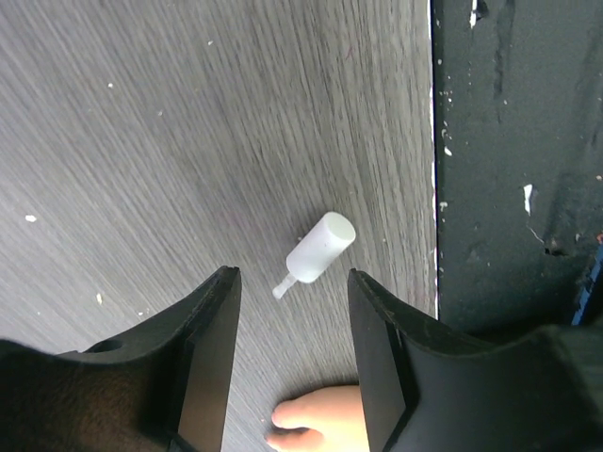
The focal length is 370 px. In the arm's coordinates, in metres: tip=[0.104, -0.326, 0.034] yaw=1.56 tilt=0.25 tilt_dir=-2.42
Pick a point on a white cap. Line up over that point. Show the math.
White cap: pixel (332, 235)
Going straight down, the gripper lands at: (296, 262)
Error right in the image ~ 0.014 m
Error up in the image ~ 0.017 m
Image right, in the arm's axes = (cos(yaw), sin(yaw)) = (cos(1.56), sin(1.56)) = (0.011, 1.000)
Image up, in the arm's axes = (-sin(yaw), cos(yaw)) = (-1.000, 0.011)
Move = error right * image right + error up * image up = 0.014 * (0.011, 1.000) + 0.017 * (-1.000, 0.011) = (-0.017, 0.014) m
Goal = tip + move = (0.104, -0.326) + (-0.017, 0.014) = (0.087, -0.312) m
Length of the move = sqrt((-0.017)**2 + 0.014**2) = 0.022 m
Lined up before the move (within 0.02 m)? 0.022 >= 0.02, so no
